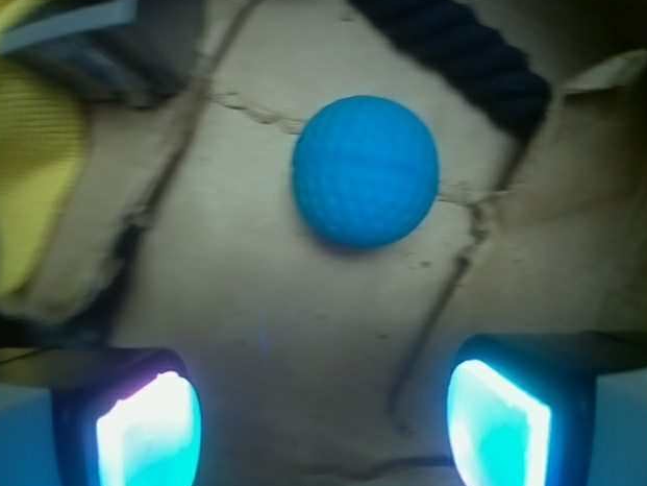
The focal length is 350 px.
[request] Measure point (51, 314) to the blue ball @ (366, 170), straight line. Give it in inches. It may not be in the frame, in which case answer 'NOT_FOUND'.
[reply] 4.5 inches
[request] What's the range from the camera to point (369, 261) (inches)?
[reply] 4.5 inches
[request] Along the viewing direction, how far away is point (373, 443) (inches)?
[reply] 4.4 inches
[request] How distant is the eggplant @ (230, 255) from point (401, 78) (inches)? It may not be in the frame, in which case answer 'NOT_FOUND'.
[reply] NOT_FOUND
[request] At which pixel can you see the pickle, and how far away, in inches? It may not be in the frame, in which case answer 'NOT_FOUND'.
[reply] NOT_FOUND
